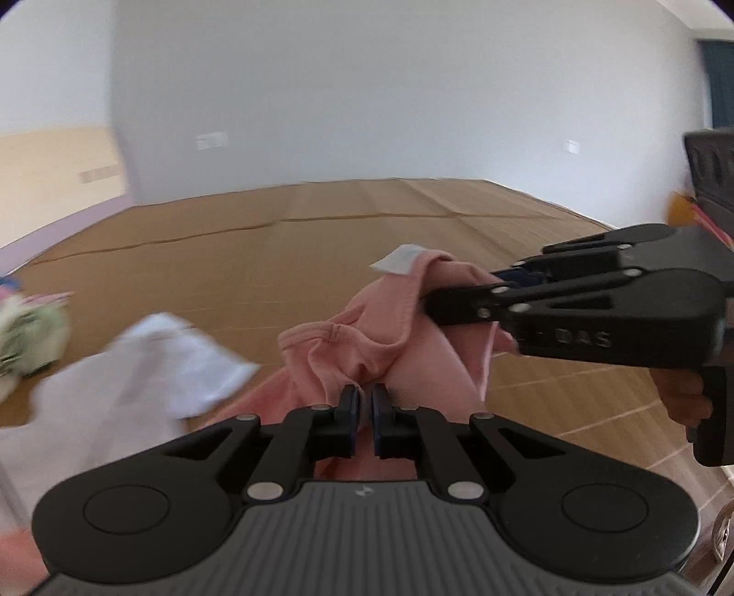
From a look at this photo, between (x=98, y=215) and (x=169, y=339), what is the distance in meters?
1.466

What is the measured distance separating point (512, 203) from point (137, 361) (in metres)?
1.126

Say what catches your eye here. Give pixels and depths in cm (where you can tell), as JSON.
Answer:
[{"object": "pink shirt", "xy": [367, 339]}, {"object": "brown mat", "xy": [230, 256], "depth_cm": 59.7}]

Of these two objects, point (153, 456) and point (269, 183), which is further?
point (269, 183)

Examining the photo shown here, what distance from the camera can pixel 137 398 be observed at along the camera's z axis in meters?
0.231

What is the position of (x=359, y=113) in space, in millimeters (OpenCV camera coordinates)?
(-32, -965, 1515)

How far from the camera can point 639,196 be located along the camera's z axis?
176.9cm

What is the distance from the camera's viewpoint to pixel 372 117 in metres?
1.525

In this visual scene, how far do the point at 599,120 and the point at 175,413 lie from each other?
2423mm

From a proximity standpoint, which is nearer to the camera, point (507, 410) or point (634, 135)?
point (507, 410)

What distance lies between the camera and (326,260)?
1.793ft

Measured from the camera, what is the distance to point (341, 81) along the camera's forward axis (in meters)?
1.431

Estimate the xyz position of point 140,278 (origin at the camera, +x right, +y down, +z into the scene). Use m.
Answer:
(-0.418, -0.055, 0.534)

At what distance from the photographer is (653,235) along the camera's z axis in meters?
0.159

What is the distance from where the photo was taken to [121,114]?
4.401ft

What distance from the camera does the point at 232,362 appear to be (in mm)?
299

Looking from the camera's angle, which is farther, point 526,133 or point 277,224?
point 526,133

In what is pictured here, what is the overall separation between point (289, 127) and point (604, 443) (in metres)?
1.755
